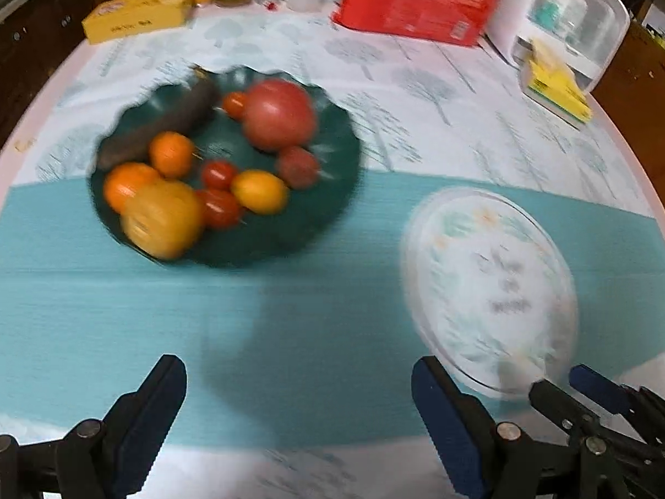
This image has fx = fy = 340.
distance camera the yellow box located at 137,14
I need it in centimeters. 38.2 centimeters.
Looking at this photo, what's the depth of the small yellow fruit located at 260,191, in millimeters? 240 millimeters.
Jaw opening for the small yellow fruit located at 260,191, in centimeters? 4.4 centimeters.
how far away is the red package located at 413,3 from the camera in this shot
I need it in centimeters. 37.8 centimeters.
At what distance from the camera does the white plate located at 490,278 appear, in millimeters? 259 millimeters.
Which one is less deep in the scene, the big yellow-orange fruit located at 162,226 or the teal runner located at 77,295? The big yellow-orange fruit.
